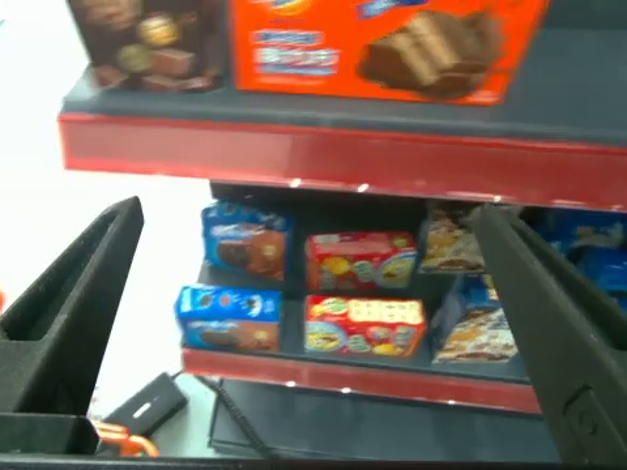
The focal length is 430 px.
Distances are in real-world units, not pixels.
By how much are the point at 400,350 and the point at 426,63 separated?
420 millimetres

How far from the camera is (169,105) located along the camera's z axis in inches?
11.17

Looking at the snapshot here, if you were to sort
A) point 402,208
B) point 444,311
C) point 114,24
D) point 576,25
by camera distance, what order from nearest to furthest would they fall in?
point 114,24
point 576,25
point 444,311
point 402,208

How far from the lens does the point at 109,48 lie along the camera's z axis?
0.265 m

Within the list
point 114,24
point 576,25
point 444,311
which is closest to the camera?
point 114,24

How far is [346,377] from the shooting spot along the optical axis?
0.615m

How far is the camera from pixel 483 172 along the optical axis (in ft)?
0.941

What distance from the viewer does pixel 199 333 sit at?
577 millimetres

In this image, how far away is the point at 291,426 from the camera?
959 mm

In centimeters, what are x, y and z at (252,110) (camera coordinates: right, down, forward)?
(-4.0, -8.3, 28.4)

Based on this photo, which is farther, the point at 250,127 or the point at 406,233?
the point at 406,233

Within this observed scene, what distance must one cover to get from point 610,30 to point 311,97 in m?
0.259

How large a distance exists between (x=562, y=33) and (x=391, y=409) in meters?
0.848

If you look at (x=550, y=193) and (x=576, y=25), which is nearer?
(x=550, y=193)

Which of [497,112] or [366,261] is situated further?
[366,261]

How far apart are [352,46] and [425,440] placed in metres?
0.926

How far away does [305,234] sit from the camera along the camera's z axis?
662 mm

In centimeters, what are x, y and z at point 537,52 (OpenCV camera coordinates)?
(16.8, -13.7, 33.9)

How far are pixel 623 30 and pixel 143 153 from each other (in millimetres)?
389

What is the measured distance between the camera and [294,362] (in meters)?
0.607

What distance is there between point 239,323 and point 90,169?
0.310m

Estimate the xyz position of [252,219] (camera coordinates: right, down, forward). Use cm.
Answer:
(-9.1, -2.3, 64.2)

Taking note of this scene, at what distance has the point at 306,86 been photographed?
0.291 metres
